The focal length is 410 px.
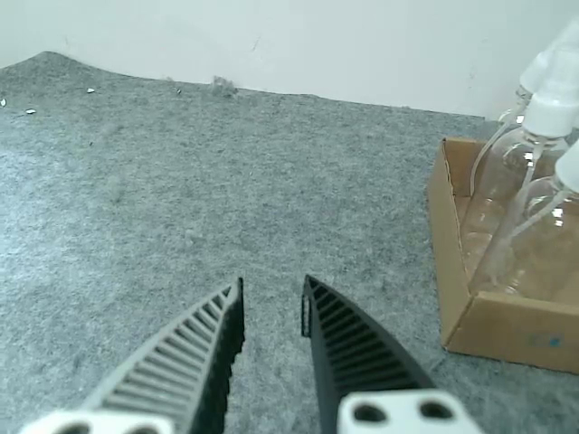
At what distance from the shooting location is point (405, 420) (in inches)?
2.58

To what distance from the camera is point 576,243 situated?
0.222 m

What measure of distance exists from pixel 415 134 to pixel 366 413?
390mm

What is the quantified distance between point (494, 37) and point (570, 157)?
0.901 ft

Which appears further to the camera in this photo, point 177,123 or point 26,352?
point 177,123

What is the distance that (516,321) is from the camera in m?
0.206

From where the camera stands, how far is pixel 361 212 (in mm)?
331

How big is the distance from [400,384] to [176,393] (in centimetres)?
4.4

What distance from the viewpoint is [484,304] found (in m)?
0.204

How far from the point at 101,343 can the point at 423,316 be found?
0.646 feet

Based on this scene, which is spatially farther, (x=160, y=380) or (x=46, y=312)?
(x=46, y=312)

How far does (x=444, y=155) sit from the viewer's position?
1.003 feet

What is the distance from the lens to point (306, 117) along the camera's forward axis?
1.462 ft

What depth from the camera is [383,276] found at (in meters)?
0.282

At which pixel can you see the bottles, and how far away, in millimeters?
(534, 190), 218 millimeters

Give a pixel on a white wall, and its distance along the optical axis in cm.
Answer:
(317,37), 44.2 cm

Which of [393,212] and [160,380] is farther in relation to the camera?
[393,212]

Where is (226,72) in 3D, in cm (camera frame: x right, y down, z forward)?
(-7.5, -17.5, 49.1)

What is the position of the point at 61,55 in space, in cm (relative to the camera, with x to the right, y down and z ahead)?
(-29.4, -21.0, 52.7)
